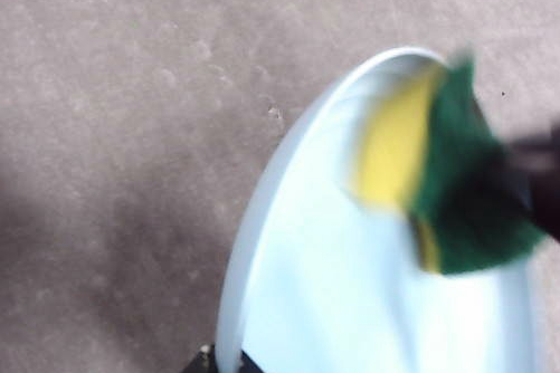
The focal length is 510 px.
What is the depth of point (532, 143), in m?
0.213
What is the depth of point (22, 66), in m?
0.303
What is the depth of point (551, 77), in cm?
53.5
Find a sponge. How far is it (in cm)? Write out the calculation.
Position in the image: (429, 155)
Endpoints: (398, 88), (471, 270)
Span in the image = √((471 − 398)² + (270 − 88)²) = 196 px
Actual span ≈ 7.7 cm
Depth = focal length × actual span ÷ span in the image = 510 × 7.7 ÷ 196 = 20.0 cm
